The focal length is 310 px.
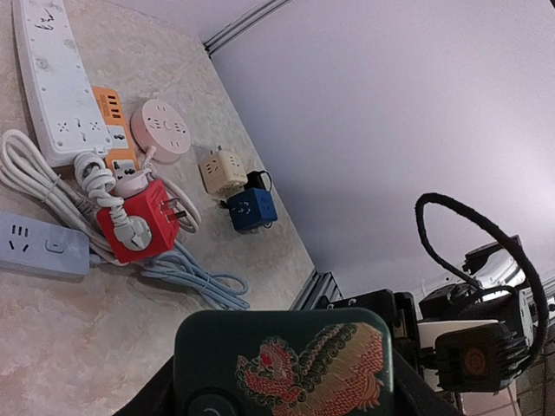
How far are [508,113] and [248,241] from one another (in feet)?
2.230

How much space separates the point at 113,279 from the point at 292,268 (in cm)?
42.5

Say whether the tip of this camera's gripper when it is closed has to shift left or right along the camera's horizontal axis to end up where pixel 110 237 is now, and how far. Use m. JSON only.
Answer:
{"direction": "left", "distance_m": 0.160}

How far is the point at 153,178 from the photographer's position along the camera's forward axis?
0.331 m

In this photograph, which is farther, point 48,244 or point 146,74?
point 146,74

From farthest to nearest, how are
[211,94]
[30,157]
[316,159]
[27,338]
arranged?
[316,159]
[211,94]
[30,157]
[27,338]

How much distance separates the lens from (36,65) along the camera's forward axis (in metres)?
0.234

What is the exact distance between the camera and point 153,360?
29.0cm

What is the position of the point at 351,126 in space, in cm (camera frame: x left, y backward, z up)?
(-18.1, -72.9, 20.3)

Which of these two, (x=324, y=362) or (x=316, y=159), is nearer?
(x=324, y=362)

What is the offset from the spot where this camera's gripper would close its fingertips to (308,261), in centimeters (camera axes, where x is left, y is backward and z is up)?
(-7.2, -65.6, -7.9)

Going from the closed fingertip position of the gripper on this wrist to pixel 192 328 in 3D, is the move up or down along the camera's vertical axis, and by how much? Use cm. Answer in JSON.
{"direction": "up", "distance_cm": 2.0}

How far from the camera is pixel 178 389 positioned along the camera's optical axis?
0.065m

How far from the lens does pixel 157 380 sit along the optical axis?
0.070 m

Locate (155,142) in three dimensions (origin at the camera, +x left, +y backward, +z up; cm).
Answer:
(17.0, -39.6, 9.2)

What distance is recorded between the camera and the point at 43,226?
0.717ft

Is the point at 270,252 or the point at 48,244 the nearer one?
the point at 48,244

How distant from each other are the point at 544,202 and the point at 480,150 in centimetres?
23.0

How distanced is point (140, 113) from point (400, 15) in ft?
2.144

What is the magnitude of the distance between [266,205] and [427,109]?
45.9 cm

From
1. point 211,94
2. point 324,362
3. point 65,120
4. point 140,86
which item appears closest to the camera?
point 324,362

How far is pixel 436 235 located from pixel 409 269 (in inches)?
4.53

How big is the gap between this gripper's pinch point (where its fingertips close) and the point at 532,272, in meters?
0.123

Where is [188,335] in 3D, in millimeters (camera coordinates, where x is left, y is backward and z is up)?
(23, -71, -32)

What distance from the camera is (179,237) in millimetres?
409

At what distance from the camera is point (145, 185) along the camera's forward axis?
0.277 metres

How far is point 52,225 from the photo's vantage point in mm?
228
